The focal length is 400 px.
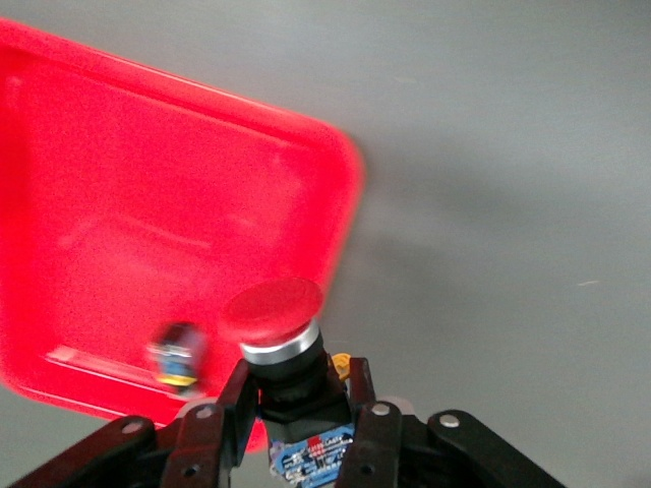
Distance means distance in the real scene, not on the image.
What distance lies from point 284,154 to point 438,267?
0.150 m

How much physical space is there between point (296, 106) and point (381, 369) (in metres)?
0.242

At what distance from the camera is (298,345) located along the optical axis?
136mm

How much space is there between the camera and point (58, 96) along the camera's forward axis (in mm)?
277

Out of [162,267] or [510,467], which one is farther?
[162,267]

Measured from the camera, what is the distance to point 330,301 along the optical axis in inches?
13.28

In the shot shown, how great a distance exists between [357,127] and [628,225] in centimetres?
21.4

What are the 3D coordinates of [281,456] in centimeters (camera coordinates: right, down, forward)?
(-1.7, 7.6, 14.2)

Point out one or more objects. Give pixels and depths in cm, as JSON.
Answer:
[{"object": "red button", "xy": [275, 310], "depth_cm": 13.7}]

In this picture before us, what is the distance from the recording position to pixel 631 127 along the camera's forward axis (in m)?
0.261

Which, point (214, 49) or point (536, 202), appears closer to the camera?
point (214, 49)

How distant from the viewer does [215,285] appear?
338 mm

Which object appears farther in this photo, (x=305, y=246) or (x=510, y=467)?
(x=305, y=246)

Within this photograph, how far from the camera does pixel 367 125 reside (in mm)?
272

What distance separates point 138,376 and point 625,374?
1.494 ft

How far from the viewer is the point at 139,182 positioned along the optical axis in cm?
30.2

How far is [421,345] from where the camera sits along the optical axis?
35.1cm

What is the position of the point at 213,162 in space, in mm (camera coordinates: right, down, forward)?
(-85, -64, 290)
